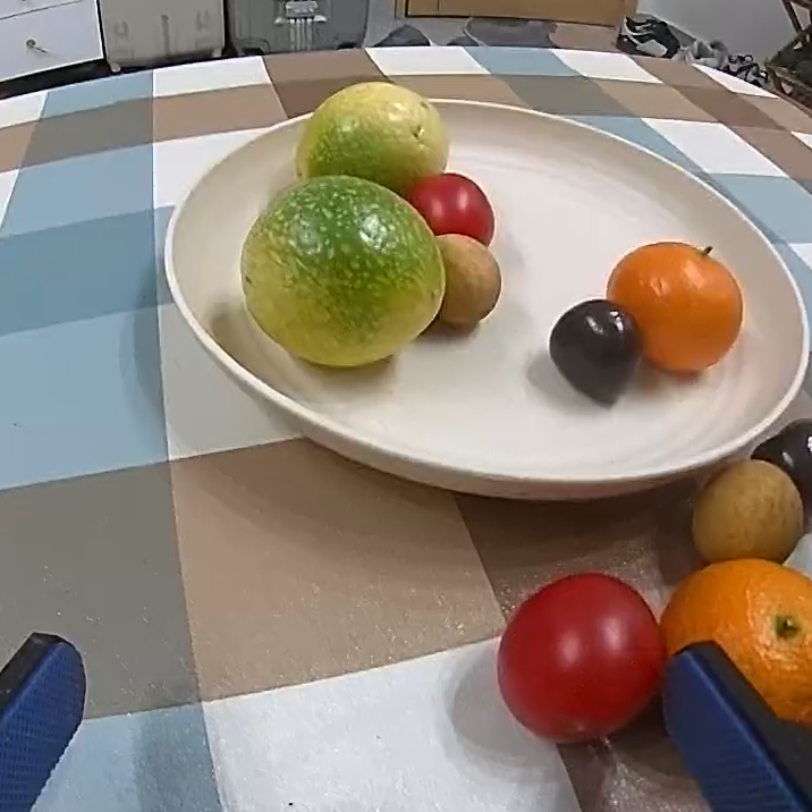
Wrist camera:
Query: If the small tan fruit at pixel column 747, row 514 should be pushed away from the glossy red tomato at pixel column 584, row 648, do the fingers go on its right or left side in the camera image?
Result: left
Query: If paper is unrolled rightward across the image from beyond both, which of the small tan fruit at pixel column 747, row 514 or the green mottled fruit at pixel column 338, row 263 vanishes under it first?
Result: the green mottled fruit
Query: If motion from the orange at pixel column 761, row 611's position to the green mottled fruit at pixel column 338, row 263's position continued one more equal step, would it end up to the right or left of the green mottled fruit at pixel column 338, row 263?
Result: left
Query: Which way would a fan aimed from the orange at pixel column 761, row 611 at the glossy red tomato at pixel column 584, row 648 push the air, right or left as seen by the camera?
Result: left
